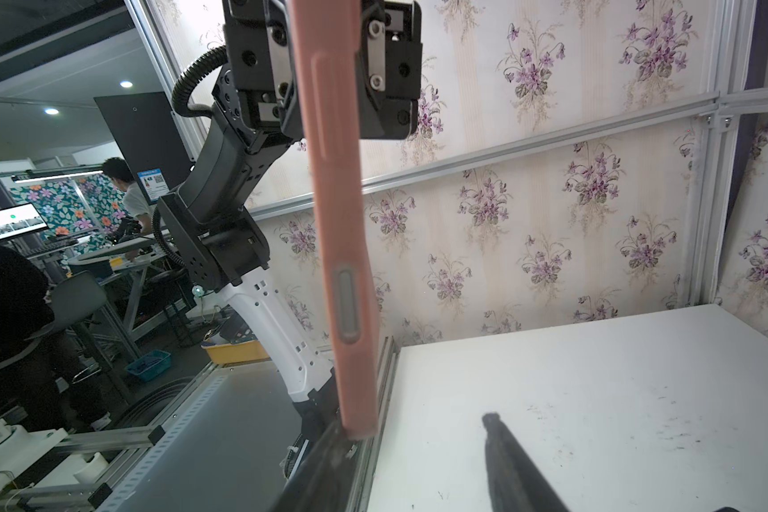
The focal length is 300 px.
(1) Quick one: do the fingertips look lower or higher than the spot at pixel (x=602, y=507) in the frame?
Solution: Higher.
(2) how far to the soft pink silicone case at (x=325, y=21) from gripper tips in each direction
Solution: 1.6 centimetres to the left, 10.1 centimetres up, 0.5 centimetres forward.
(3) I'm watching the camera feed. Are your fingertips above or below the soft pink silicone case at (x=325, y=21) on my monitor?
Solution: Below.
